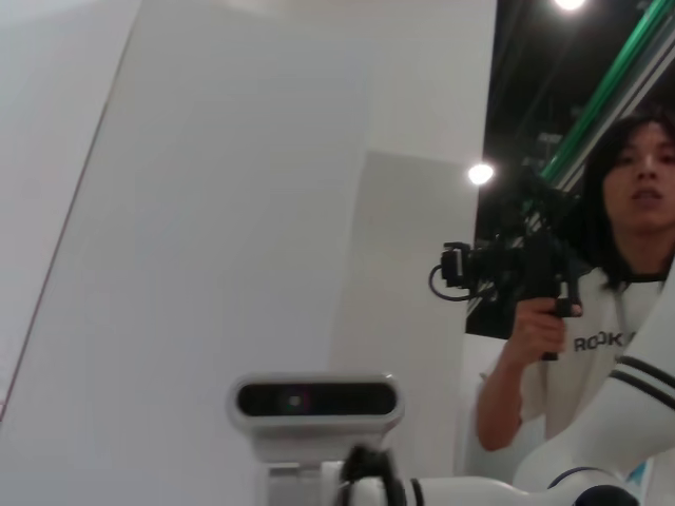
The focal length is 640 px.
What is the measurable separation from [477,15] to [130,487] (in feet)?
7.020

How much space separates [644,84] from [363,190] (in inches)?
79.93

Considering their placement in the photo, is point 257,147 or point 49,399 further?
point 257,147

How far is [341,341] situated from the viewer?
186.1 cm

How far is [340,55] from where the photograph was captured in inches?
40.31

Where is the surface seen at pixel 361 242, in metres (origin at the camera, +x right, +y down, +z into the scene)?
(0.097, -0.041, 2.018)

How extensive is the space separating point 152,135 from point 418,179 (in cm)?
131.0

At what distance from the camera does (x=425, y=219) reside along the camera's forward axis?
205.5cm

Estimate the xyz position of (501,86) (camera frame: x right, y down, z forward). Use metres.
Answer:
(1.220, -1.209, 4.615)

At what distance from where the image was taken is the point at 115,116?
3.044 ft

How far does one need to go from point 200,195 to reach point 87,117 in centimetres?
18.4

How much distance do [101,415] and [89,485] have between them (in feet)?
0.256

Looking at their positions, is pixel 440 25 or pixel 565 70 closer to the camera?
pixel 440 25

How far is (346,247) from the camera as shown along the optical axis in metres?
0.890

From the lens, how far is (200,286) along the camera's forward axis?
84.5 centimetres

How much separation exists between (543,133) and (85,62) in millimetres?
4513

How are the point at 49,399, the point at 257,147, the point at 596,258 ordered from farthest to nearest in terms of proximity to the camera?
the point at 596,258 > the point at 257,147 > the point at 49,399

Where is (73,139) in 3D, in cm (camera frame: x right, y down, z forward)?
(-33.8, -15.3, 85.2)

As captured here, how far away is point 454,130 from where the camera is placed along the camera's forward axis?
7.194 feet

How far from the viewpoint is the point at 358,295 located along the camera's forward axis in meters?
1.937

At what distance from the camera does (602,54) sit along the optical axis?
3912mm

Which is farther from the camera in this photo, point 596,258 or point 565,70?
point 565,70

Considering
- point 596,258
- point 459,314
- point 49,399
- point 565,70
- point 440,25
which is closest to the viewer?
point 49,399
